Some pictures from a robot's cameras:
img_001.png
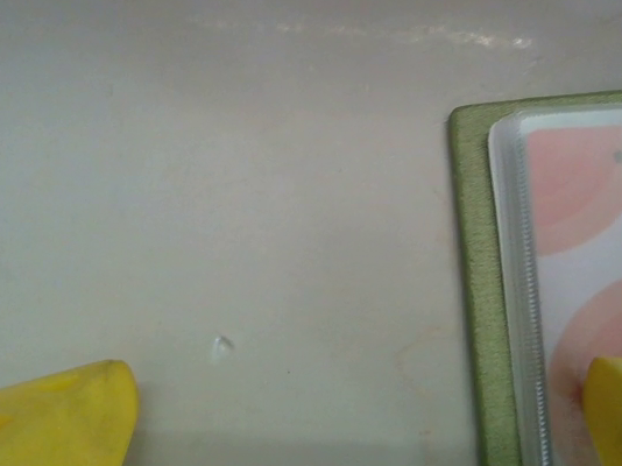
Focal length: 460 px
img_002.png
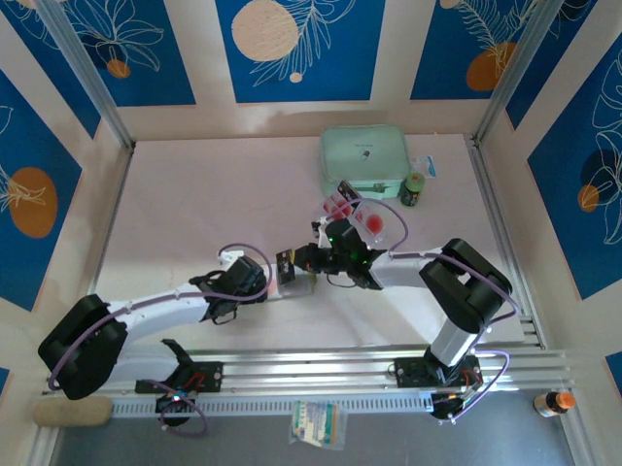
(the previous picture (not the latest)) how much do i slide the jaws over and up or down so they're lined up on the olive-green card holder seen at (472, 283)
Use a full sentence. The end effector points straight at the olive-green card holder seen at (472, 283) after shifting 2.7 cm right and 1.0 cm up.
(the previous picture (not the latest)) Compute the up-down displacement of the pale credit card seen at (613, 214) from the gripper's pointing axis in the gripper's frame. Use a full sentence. The vertical component of the pale credit card seen at (613, 214)'s offset from the gripper axis, in the wrist image, is 2.8 cm up.
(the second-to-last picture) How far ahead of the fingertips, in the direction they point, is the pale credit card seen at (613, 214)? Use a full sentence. The axial distance from the jaws to the pale credit card seen at (613, 214) is 2.3 cm.
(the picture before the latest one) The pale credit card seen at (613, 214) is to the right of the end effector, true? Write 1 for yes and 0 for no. 1
